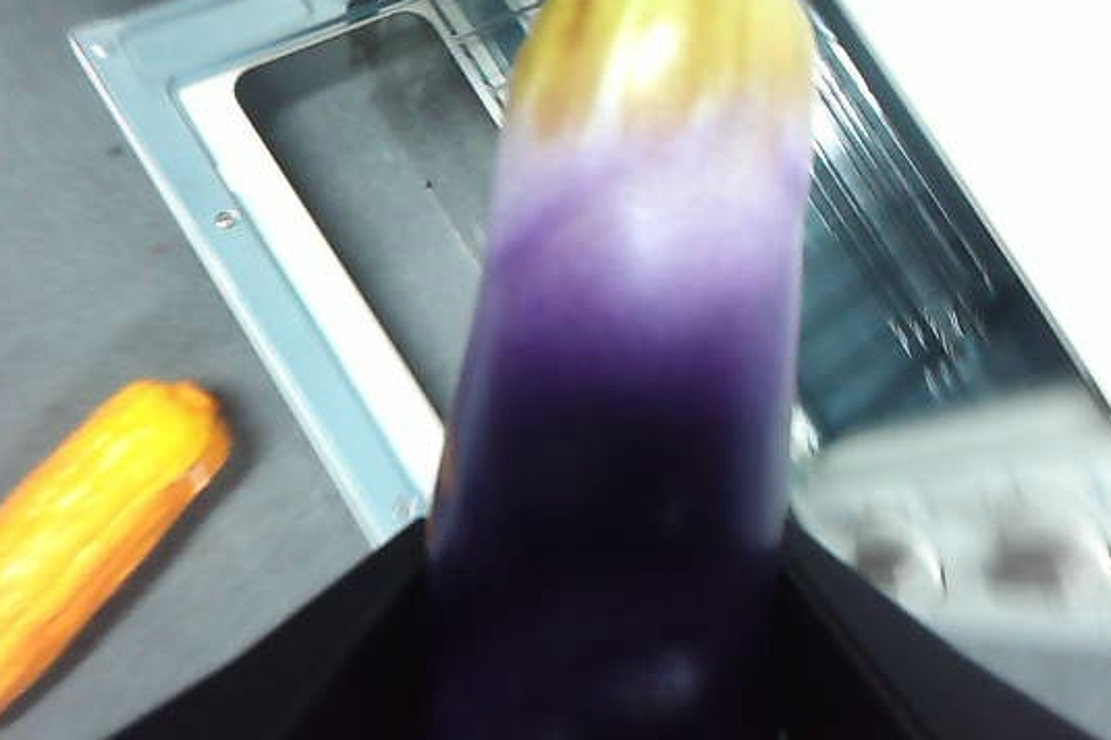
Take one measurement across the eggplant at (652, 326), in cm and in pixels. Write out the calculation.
True span: about 3.3 cm
Edge pixels: (475, 317), (798, 335)
Apparent span = sqrt((798 - 475)^2 + (335 - 317)^2) = 324 px
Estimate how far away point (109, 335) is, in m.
0.352
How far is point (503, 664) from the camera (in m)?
0.086
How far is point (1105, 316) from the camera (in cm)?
25.9
